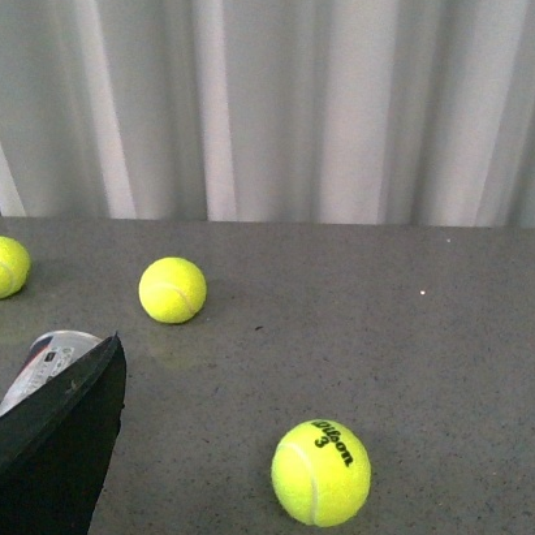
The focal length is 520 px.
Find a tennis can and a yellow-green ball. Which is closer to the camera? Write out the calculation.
Tennis can: pixel (47, 362), depth ≈ 38.9 cm
Yellow-green ball: pixel (319, 471), depth ≈ 31.2 cm
Comparison: 31.2 < 38.9
Answer: yellow-green ball
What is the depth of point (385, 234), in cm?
71.6
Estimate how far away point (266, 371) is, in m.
0.484
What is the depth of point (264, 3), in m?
0.605
